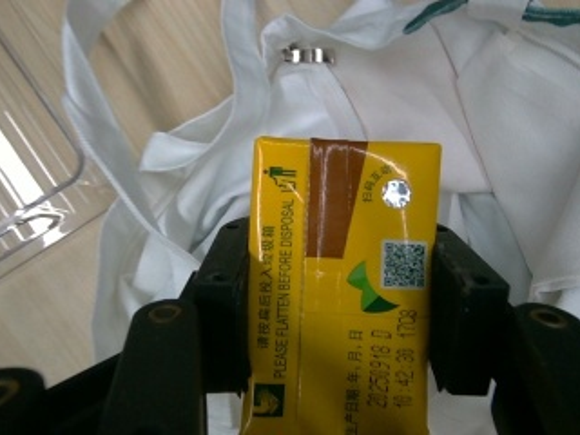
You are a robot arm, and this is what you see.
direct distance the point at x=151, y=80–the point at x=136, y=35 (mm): 32
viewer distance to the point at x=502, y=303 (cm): 6.8
